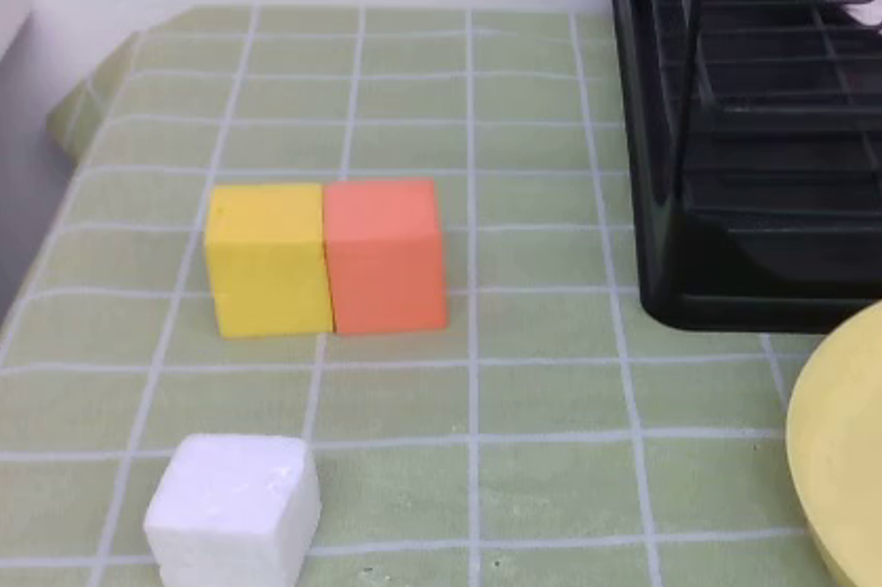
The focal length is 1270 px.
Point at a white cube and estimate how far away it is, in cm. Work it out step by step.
Location: (234, 514)
Opposite edges: (149, 507), (317, 523)
Size in the image = sqrt((317 - 149)^2 + (523 - 507)^2) = 169 px
Actual size ≈ 4.2 cm
Depth = focal length * actual size / size in the image = 1270 * 4.2 / 169 = 31.6 cm
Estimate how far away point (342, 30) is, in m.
0.608
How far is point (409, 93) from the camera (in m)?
0.560
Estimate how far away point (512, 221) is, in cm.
48.3
